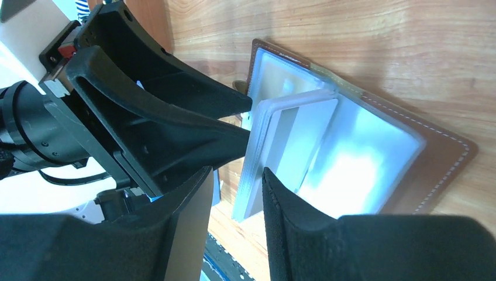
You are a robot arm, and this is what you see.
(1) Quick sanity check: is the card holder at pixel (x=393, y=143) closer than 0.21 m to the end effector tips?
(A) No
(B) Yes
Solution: B
